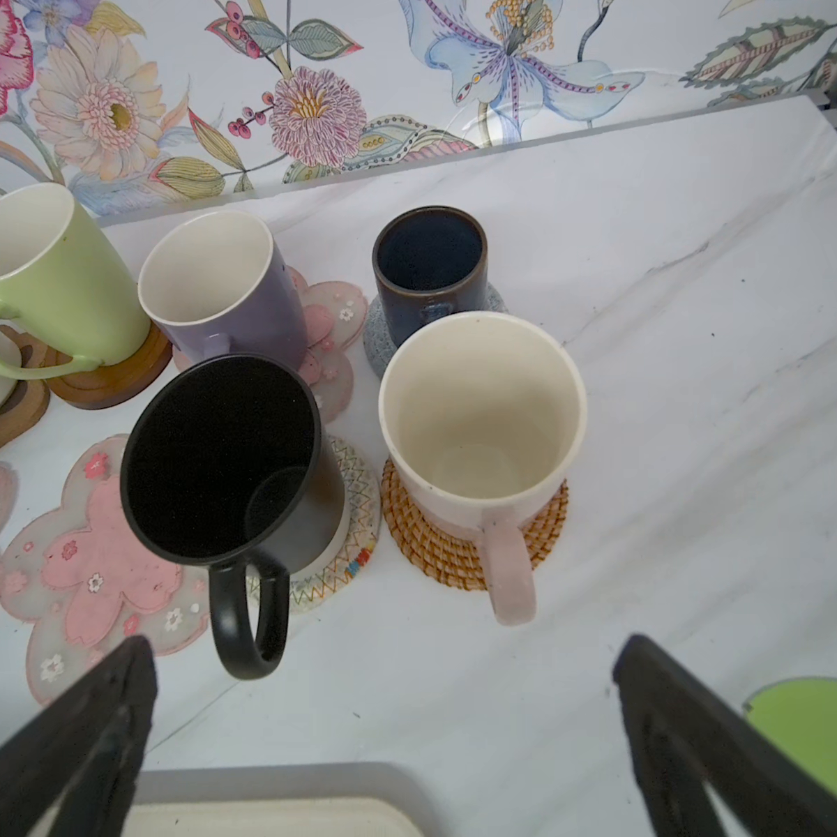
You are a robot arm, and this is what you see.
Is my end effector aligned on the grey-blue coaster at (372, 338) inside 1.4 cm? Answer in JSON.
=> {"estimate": false}
